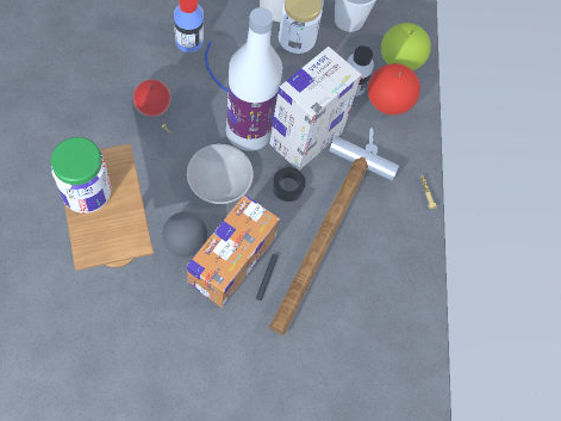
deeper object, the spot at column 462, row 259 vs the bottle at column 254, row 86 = spot at column 462, row 259
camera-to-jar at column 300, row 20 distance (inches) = 48.4
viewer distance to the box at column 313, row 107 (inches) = 42.1
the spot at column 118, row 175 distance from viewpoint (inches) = 40.2
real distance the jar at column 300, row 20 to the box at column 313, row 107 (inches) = 8.9
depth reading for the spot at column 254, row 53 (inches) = 40.2
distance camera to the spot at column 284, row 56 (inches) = 51.6
